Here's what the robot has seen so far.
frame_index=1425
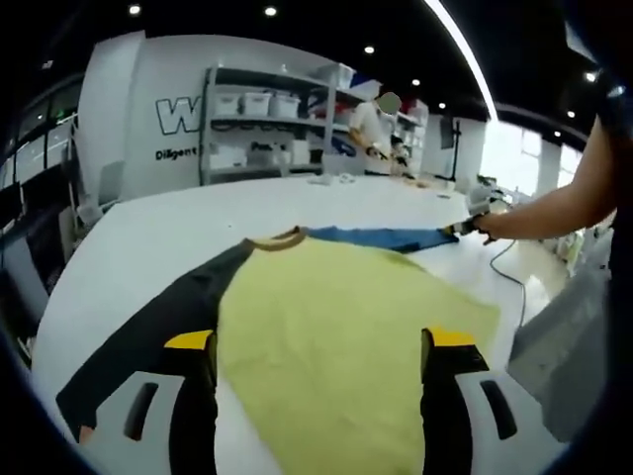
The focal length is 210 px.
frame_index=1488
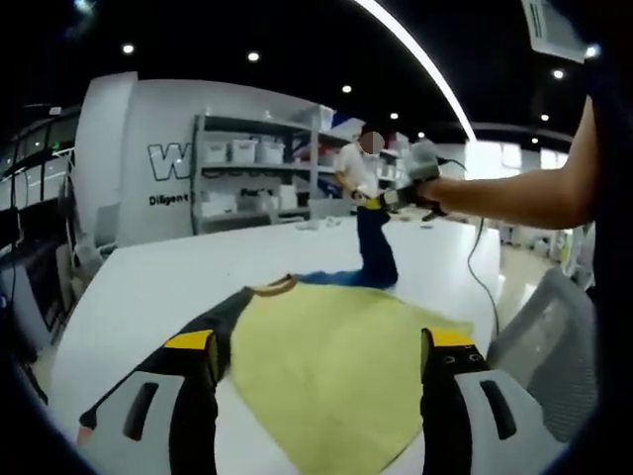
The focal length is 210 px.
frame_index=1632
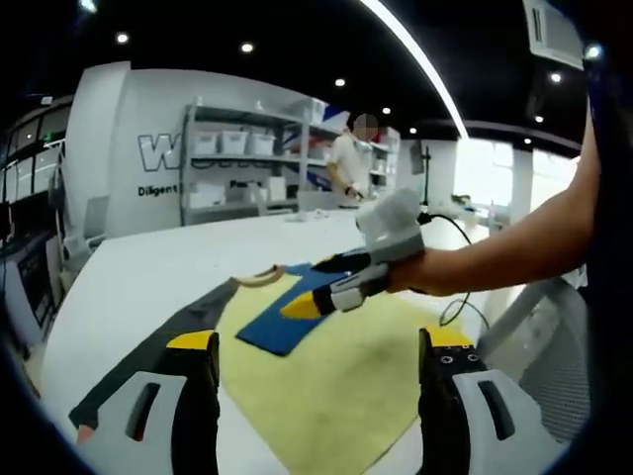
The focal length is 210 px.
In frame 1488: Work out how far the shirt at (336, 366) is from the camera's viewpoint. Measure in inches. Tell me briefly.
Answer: Roughly 9.7 inches.
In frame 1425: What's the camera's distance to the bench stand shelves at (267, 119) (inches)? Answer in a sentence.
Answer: I'd say 74.6 inches.
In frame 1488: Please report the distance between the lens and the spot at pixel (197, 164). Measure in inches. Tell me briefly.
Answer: Approximately 67.0 inches.
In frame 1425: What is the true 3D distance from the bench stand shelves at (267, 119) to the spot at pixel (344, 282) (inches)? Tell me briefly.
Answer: ~83.8 inches
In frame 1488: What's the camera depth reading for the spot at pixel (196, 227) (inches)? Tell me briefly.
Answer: 90.8 inches or so.
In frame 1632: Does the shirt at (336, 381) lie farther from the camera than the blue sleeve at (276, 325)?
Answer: No.
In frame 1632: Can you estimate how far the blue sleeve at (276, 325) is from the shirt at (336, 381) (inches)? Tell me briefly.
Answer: Around 5.5 inches, point to point.
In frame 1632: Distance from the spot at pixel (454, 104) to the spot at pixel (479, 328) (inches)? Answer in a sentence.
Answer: I'd say 152.7 inches.
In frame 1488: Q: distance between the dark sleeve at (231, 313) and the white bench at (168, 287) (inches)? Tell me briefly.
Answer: Straight line: 9.1 inches.
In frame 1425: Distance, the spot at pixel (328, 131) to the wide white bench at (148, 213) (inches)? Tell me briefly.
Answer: Estimated: 93.0 inches.
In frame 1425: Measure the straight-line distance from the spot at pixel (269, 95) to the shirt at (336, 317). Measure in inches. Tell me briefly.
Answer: Somewhere around 89.3 inches.
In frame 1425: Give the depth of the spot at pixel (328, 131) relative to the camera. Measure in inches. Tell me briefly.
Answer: Depth: 95.3 inches.
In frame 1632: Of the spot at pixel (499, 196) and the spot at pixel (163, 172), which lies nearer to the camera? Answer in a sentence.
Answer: The spot at pixel (163, 172) is closest.
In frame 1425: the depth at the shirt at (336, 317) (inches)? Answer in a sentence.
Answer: I'd say 9.8 inches.
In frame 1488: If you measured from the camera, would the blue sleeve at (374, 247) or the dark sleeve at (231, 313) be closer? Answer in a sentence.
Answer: The nearer one is the dark sleeve.
